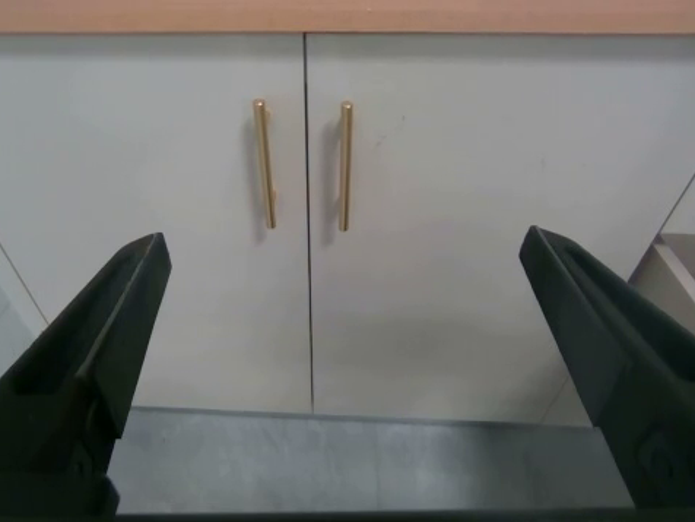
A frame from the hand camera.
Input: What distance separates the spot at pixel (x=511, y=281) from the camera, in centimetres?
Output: 58.9 cm
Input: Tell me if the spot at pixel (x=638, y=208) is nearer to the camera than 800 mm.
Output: yes
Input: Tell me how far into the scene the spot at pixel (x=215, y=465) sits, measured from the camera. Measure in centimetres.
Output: 81.5 cm
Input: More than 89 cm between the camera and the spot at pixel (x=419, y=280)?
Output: no
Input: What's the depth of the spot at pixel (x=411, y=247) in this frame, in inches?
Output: 21.4 in
